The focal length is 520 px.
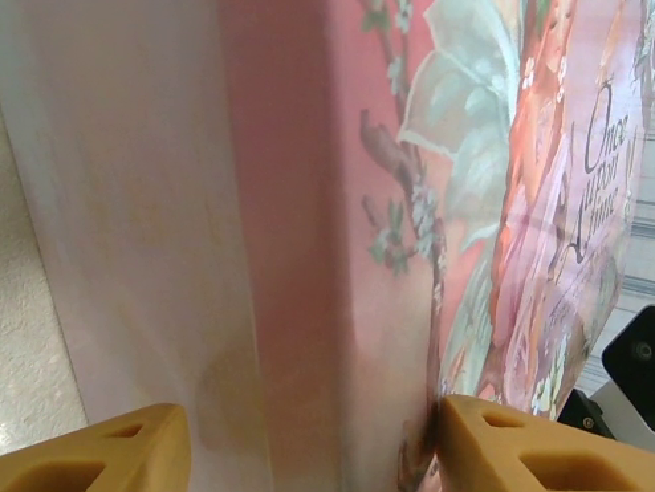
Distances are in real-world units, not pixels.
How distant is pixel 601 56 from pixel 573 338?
9.7cm

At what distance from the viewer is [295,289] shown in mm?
67

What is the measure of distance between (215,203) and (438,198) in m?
0.033

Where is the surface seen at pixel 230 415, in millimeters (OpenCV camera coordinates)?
(-16, 28, 84)

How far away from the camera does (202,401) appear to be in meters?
0.089

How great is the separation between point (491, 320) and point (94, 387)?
0.090 m

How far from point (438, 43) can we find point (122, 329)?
0.249ft

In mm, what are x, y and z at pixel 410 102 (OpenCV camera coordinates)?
(11, -18, 66)

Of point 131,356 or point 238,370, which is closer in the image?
point 238,370

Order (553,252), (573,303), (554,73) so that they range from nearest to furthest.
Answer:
1. (554,73)
2. (553,252)
3. (573,303)

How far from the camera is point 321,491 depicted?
0.076 metres

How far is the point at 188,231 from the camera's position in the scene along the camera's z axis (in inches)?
2.98

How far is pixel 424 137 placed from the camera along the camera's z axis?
7.1 centimetres

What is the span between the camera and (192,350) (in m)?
0.085

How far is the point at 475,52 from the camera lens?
0.078 m

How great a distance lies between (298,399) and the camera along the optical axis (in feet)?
0.237

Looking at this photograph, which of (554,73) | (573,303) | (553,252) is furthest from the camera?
(573,303)

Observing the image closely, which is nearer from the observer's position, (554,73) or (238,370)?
(238,370)

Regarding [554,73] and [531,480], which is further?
[554,73]

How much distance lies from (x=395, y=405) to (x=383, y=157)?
38 mm

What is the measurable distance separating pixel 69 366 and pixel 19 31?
77 millimetres

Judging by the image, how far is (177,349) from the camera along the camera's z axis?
88mm

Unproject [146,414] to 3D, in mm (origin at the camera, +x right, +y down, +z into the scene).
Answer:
(-30, 28, 84)
